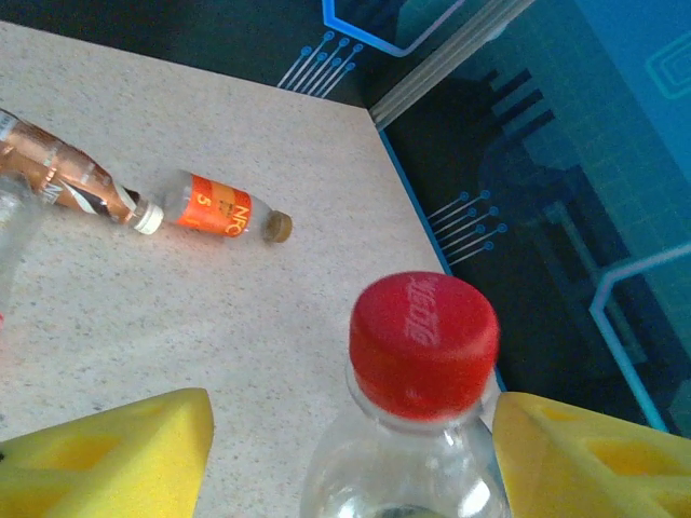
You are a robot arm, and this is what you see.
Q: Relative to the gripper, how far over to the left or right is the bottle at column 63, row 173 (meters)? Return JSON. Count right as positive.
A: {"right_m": -0.256}
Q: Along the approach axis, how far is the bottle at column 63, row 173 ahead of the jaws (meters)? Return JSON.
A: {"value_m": 0.289}
